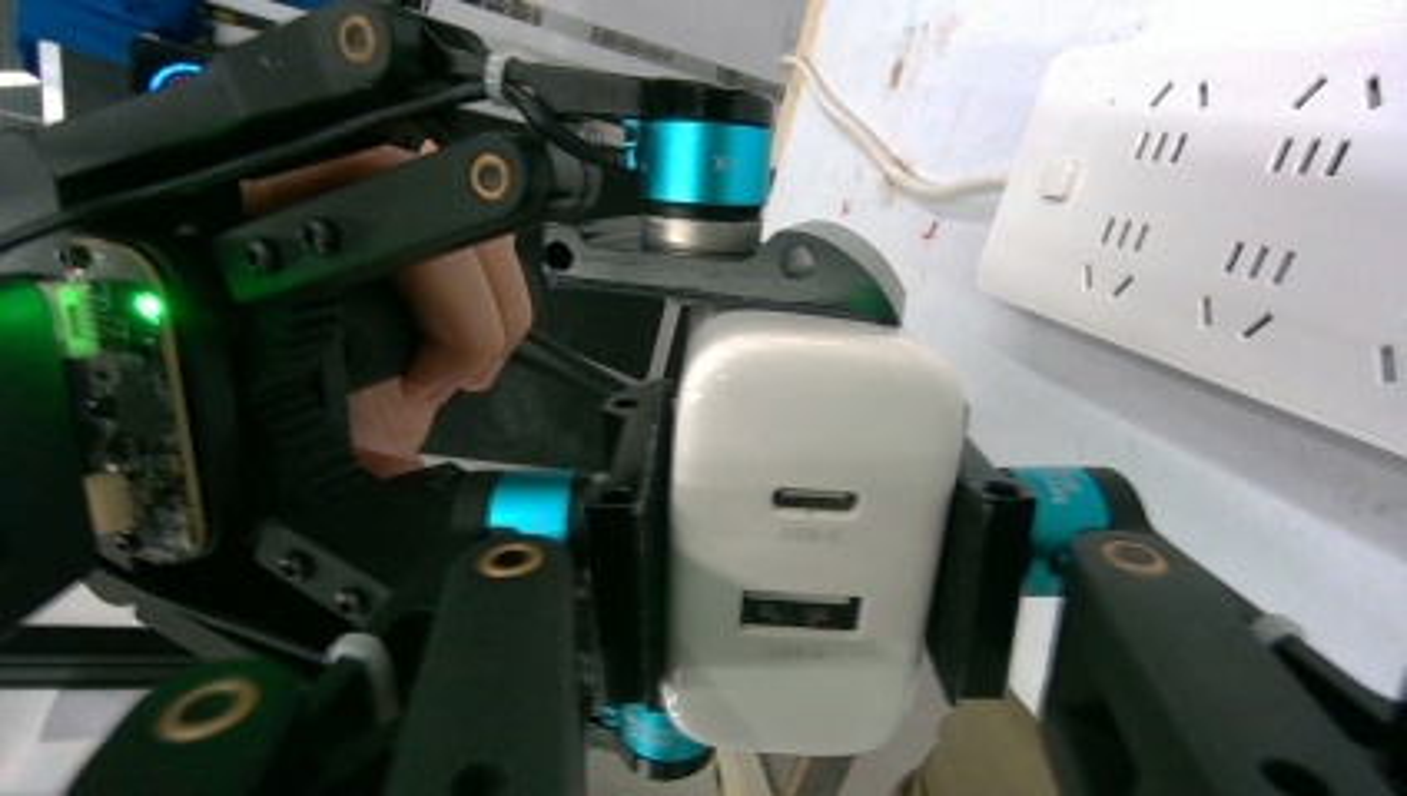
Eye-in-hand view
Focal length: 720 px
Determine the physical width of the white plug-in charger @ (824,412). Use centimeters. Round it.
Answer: around 3 cm
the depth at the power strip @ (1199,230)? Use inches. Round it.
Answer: around 7 in
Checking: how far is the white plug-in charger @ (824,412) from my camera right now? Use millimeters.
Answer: around 61 mm
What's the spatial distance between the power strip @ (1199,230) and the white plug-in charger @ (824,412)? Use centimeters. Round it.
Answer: around 18 cm
